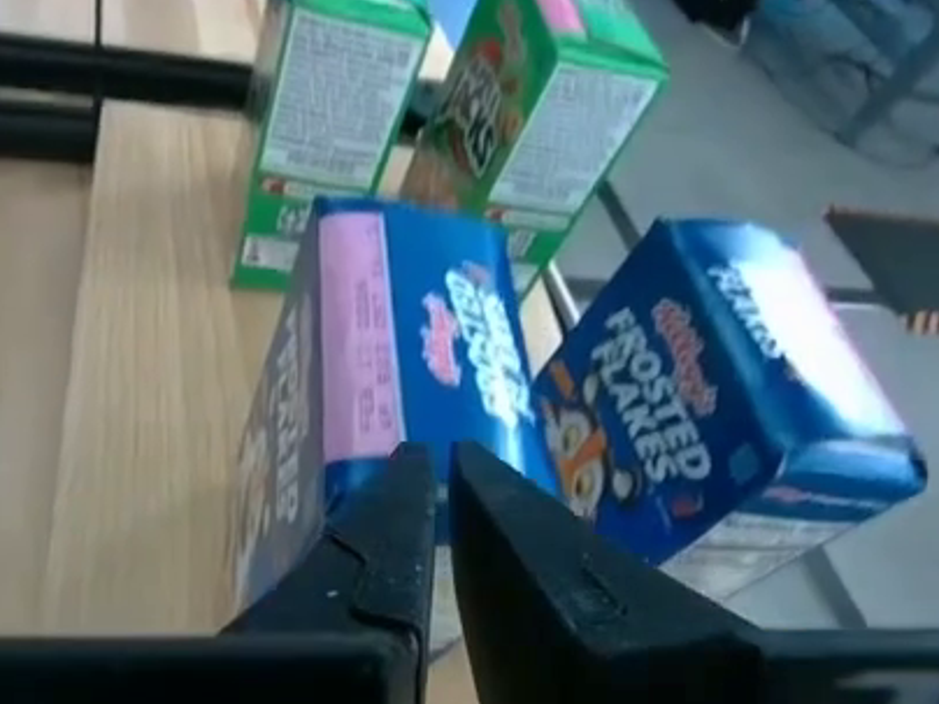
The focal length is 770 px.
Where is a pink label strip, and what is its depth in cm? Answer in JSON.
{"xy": [359, 347], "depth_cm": 13.3}
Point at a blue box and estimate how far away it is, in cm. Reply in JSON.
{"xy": [730, 447], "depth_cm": 16.2}
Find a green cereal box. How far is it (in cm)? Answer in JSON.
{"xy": [556, 80], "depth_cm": 23.4}
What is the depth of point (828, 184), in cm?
230.8
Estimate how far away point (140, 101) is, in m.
0.385
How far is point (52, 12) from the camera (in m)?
0.397
